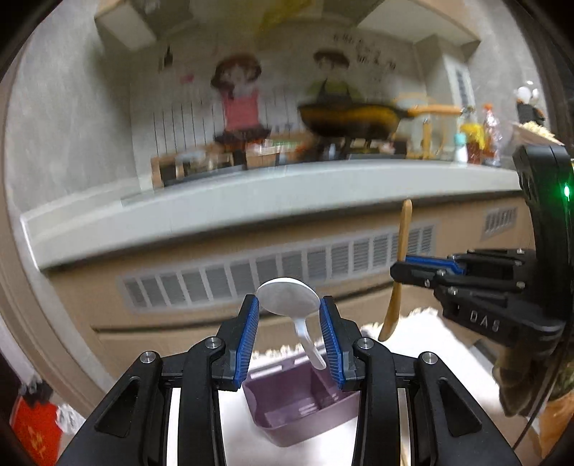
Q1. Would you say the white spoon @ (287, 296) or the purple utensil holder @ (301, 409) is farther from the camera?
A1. The purple utensil holder is more distant.

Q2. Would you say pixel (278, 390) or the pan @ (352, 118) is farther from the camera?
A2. The pan @ (352, 118) is more distant.

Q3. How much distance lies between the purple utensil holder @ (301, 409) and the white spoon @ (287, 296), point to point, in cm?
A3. I'd say 25.7 centimeters.

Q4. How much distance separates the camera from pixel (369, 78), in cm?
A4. 71.1 centimeters or so.

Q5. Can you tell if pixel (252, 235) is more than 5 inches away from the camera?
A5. Yes.

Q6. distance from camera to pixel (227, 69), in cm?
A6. Roughly 62.2 centimeters from the viewpoint.

